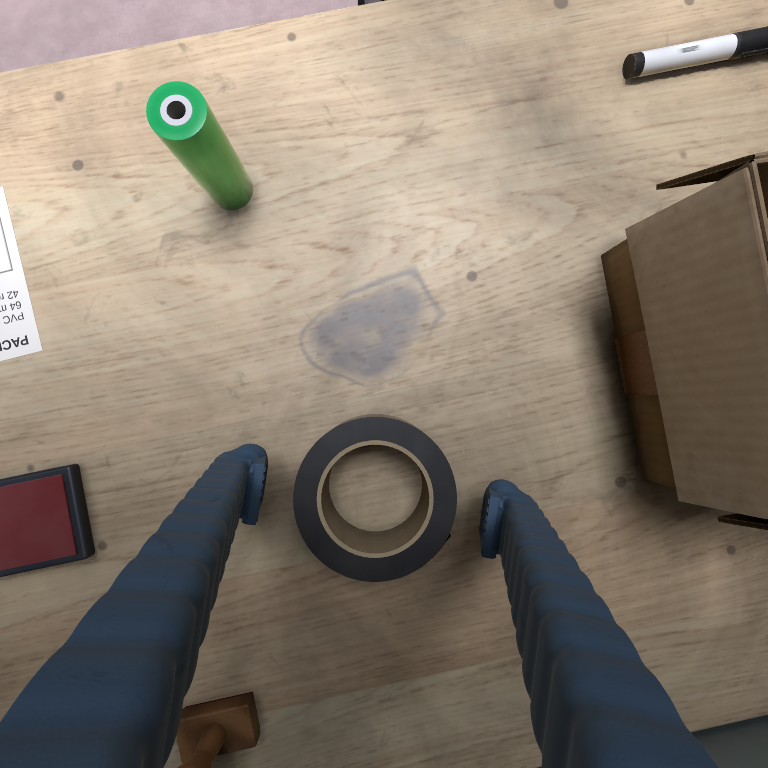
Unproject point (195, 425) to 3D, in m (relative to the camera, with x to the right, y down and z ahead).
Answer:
(-0.154, 0.034, 0.339)

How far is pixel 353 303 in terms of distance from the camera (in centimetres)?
34.3

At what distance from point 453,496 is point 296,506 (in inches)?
4.34

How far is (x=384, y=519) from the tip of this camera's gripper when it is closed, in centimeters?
5.7

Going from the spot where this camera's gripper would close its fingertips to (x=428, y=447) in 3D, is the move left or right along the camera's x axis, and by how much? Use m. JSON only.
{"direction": "right", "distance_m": 0.038}

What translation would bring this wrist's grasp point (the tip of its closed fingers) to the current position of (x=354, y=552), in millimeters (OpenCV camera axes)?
(-14, 39, -2)

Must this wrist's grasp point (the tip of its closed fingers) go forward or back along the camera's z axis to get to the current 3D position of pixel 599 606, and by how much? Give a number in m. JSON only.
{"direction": "back", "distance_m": 0.166}

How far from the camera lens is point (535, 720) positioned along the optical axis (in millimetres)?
110

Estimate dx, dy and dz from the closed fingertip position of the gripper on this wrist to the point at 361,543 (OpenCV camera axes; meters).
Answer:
(-0.010, 0.039, 0.014)

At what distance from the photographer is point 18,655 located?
331mm

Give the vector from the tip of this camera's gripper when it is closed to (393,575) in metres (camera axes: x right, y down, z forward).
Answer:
(0.014, 0.055, -0.002)

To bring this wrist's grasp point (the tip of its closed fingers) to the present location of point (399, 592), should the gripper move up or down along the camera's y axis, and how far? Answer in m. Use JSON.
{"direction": "down", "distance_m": 0.090}

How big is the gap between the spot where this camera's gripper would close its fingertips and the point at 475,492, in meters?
0.096

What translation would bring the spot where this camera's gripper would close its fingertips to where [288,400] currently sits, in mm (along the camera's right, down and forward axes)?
(-71, -65, 48)

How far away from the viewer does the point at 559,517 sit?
0.341 metres

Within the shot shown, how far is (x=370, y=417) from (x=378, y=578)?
0.368ft

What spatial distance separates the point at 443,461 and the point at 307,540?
0.360ft

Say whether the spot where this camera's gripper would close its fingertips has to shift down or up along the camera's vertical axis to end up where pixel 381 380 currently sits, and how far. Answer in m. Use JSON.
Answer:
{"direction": "up", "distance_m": 0.082}

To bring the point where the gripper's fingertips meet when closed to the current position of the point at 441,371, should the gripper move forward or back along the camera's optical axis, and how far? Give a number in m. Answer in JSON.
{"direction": "forward", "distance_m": 0.051}

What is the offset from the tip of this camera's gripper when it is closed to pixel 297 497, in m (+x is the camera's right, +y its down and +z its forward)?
(-0.053, 0.000, -0.002)
